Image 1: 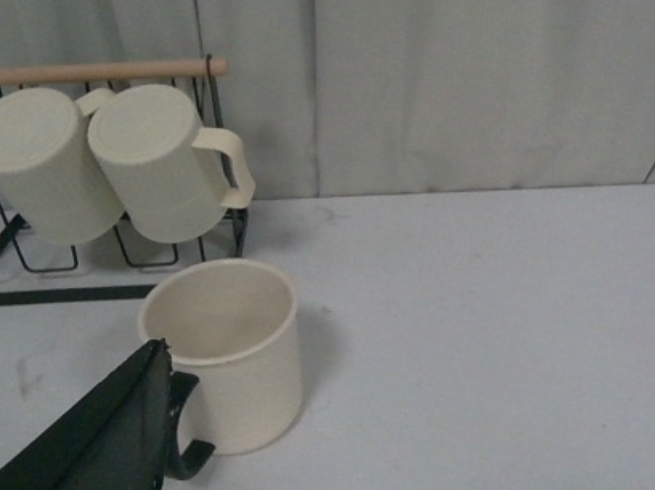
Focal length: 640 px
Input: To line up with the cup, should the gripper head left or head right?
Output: left
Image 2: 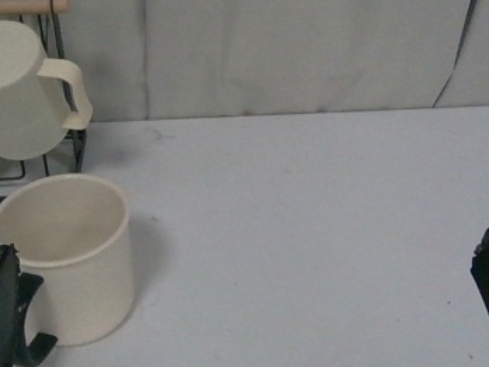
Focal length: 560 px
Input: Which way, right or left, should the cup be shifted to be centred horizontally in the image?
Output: right
